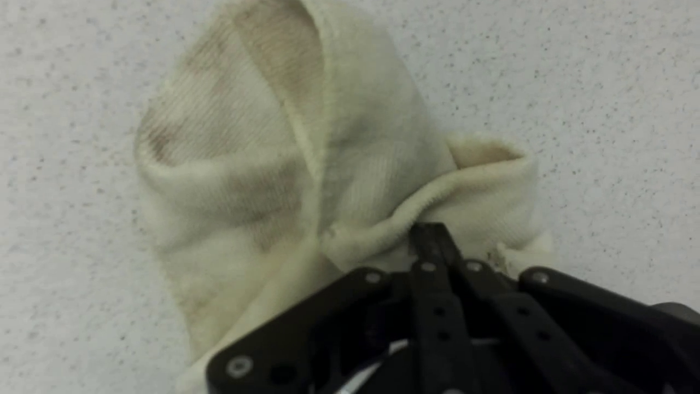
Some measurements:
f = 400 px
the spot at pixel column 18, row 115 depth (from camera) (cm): 15.6
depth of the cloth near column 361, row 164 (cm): 14.7
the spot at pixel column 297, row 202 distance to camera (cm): 16.4
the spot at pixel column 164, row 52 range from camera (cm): 15.8
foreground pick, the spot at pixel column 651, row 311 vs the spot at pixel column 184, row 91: spot at pixel column 651, row 311
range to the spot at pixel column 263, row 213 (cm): 16.7
